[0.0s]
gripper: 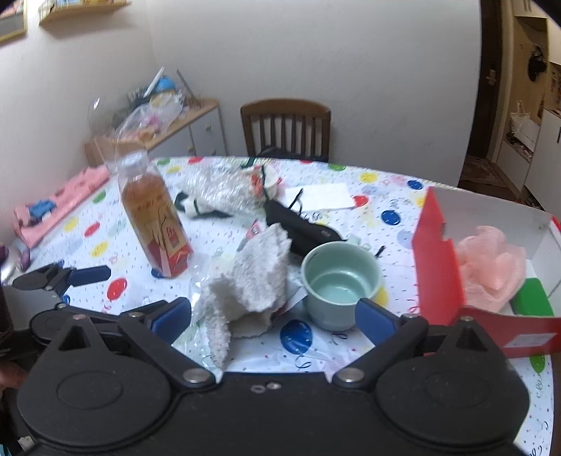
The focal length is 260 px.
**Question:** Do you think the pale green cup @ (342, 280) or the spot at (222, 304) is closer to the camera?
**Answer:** The spot at (222, 304)

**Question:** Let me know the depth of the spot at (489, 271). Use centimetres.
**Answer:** 24.3cm

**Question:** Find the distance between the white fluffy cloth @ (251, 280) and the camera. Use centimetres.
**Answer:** 25.9cm

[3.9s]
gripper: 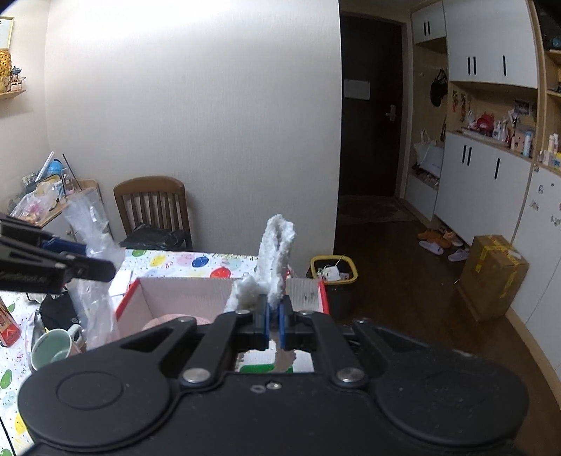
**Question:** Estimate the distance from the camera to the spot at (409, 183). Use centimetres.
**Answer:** 261.4cm

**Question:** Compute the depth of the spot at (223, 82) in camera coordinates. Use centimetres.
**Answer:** 100.2cm

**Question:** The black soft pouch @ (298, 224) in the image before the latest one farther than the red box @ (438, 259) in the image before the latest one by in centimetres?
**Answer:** 8.8cm

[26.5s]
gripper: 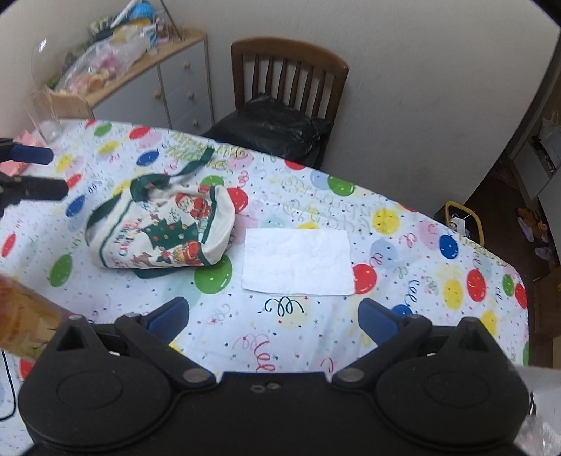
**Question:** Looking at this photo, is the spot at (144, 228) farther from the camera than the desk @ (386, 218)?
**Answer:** No

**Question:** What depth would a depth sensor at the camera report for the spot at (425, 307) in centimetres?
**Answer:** 28.2cm

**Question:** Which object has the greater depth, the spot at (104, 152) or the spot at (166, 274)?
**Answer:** The spot at (104, 152)

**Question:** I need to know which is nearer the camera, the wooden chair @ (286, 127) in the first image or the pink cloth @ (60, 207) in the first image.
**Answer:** The pink cloth

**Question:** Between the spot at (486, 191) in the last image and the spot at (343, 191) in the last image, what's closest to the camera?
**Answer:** The spot at (343, 191) in the last image

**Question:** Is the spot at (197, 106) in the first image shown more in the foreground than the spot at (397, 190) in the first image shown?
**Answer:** No

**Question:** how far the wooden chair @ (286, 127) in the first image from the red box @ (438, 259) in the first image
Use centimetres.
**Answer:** 111.9cm

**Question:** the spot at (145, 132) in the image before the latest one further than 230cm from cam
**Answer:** No

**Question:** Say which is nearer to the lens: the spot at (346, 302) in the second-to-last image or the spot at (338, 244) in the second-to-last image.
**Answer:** The spot at (346, 302) in the second-to-last image

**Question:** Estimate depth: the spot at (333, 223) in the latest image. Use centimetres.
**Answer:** 34.0cm

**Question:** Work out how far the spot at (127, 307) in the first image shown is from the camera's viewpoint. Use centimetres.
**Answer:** 34.0cm

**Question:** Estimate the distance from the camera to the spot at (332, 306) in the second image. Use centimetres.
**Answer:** 131.8cm

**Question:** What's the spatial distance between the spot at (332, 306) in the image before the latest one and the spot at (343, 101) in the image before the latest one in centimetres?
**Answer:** 215.0cm

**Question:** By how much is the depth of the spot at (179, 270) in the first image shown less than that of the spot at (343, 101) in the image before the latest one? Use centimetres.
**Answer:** 202.8cm

